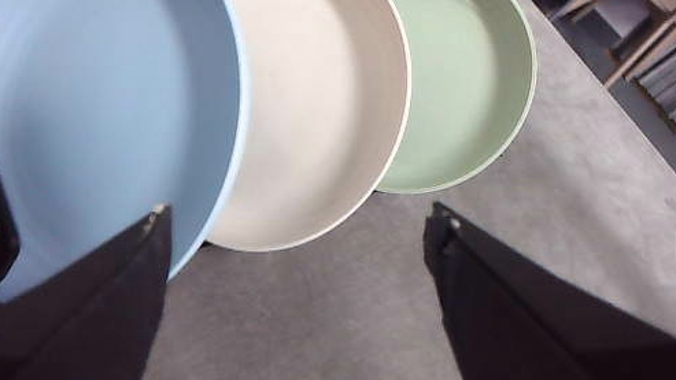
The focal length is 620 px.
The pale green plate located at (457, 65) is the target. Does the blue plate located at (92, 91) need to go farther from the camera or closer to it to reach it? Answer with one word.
farther
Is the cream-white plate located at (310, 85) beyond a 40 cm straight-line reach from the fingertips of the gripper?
no
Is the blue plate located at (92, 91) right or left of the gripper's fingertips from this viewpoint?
left
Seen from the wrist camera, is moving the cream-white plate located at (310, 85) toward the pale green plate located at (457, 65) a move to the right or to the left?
right
